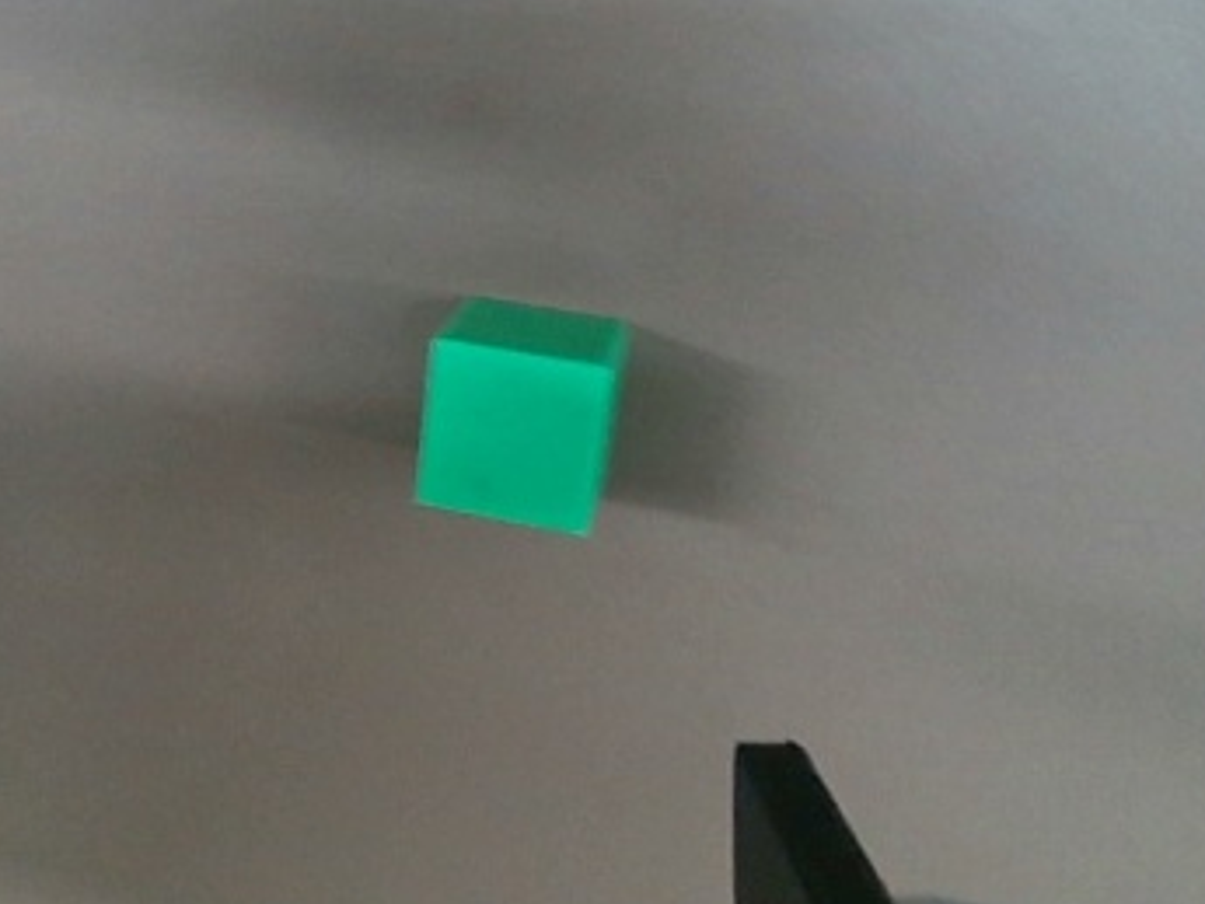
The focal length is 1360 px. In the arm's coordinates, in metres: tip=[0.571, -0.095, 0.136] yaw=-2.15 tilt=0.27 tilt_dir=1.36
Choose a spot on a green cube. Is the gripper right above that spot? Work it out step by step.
Green cube: at (525, 378)
Spot straight below the gripper: (503, 471)
Error right in the image ≈ 0.005 m
Error up in the image ≈ 0.019 m
Image right, in the arm's axes = (cos(yaw), sin(yaw)) = (cos(-2.15), sin(-2.15)) = (-0.547, -0.837)
Image up, in the arm's axes = (-sin(yaw), cos(yaw)) = (0.837, -0.547)
Move = error right × image right + error up × image up = 0.005 × (-0.547, -0.837) + 0.019 × (0.837, -0.547) = (0.013, -0.015) m
New position = tip + move = (0.571, -0.095) + (0.013, -0.015) = (0.584, -0.110) m
Distance to move = √(0.013² + (-0.015)²) = 0.01985 m
Lined up (within 0.02 m)? 0.01985 < 0.02, so yes
